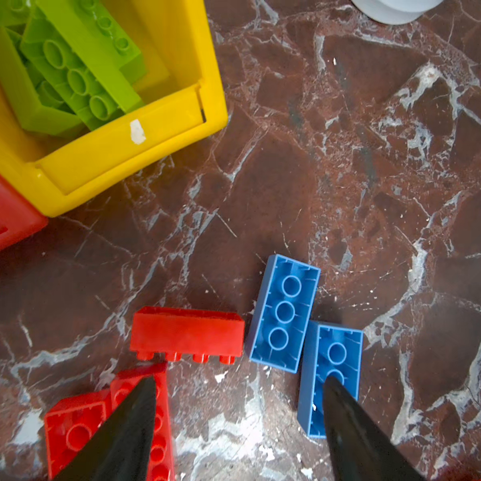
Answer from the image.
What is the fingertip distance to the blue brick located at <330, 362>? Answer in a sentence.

It measures 10.3cm.

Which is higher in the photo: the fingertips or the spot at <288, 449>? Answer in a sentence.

The fingertips are higher in the photo.

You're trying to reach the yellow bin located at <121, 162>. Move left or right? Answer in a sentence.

I'm going with left.

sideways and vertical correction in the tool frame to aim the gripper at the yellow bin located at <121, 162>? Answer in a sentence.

Go 6.7cm left and 5.5cm up.

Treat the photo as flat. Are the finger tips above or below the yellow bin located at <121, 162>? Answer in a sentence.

In the photo, the finger tips are below the yellow bin located at <121, 162>.

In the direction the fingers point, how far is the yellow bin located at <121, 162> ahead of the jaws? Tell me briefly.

Estimated 9.3cm.

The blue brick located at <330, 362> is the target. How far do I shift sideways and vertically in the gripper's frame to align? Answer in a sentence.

Shift 6.0cm right and 5.8cm down.

